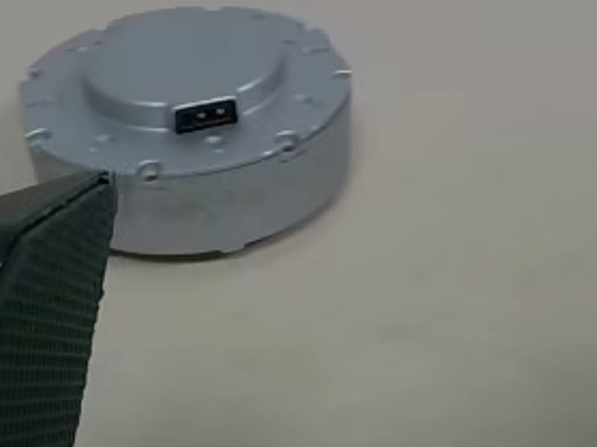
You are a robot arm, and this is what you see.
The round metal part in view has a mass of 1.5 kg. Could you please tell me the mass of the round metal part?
1.5 kg

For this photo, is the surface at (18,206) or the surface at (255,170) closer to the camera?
the surface at (18,206)

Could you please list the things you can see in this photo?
Round metal housing, dark ridged gripper finger, pale surface

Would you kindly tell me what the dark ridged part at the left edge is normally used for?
It looks like a gripper finger, which is normally used for grasping and holding objects.

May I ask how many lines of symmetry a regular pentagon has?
A regular pentagon has five lines of symmetry.

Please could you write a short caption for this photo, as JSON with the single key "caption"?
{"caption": "A round silver metal part with a small black connector resting on a pale surface beside a gripper finger"}

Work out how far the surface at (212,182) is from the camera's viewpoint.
around 20 centimetres

